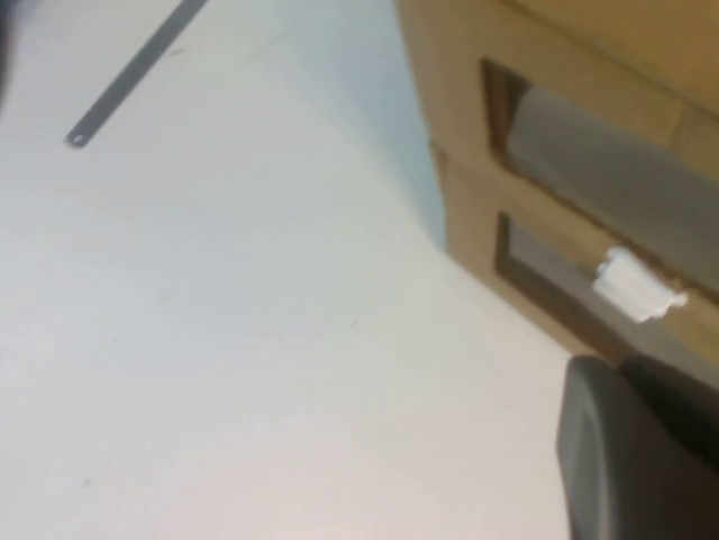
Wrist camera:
So how far is point [17, 441] from the thin grey strip at [135, 74]?
About 379 millimeters, straight-line.
So how far is point [425, 316] from point [303, 123]?
About 227 millimeters, straight-line.
So how far is point [233, 396] from point [49, 375]?
About 168 millimeters, straight-line.
